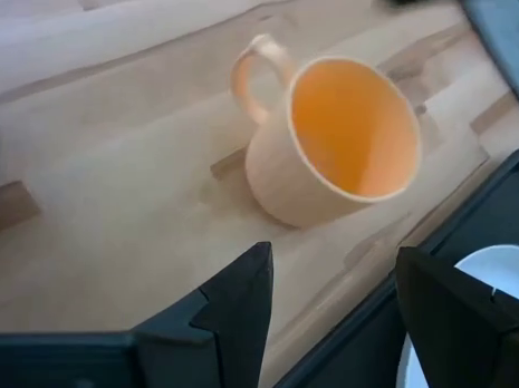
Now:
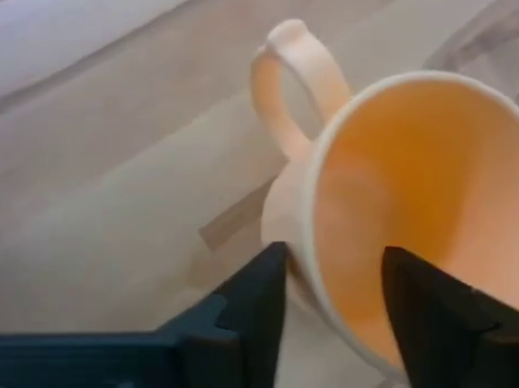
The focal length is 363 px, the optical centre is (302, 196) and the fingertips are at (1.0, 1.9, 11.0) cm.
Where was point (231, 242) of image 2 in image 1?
[231, 176]
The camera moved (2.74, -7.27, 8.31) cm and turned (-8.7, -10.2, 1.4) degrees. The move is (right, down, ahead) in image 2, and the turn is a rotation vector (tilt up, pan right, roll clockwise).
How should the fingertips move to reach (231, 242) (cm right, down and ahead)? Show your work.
Match in image 1: (231, 176)
Lens distortion: small
Corrected for the turn = (231, 176) rotated by (8.7, 10.2, -1.4) degrees = (295, 122)
Shift in y = 122 - 242 = -120 px
Pixels from centre = 122 - 196 = -74 px
Depth = (focal length * move down - pixels from centre * move ahead) / shift = (363 * (-7.27) - (-74) * 8.31) / (-120) = (-2639.01 - (-614.94)) / (-120) = -2024.07 / (-120) = 16.9 cm
Right of the camera = (x - centre x) * depth / focal length = (231 - 302) * 16.9 / 363 = -3.3 cm
Down from the camera = (y - centre y) * depth / focal length = (242 - 196) * 16.9 / 363 = 2.1 cm
From the fingertips = (right, down, depth) - fingertips = (-3.3, 2.1, 16.9) - (1.0, 1.9, 11.0) = (-4.3, 0.2, 5.9) cm
Between the fingers? no
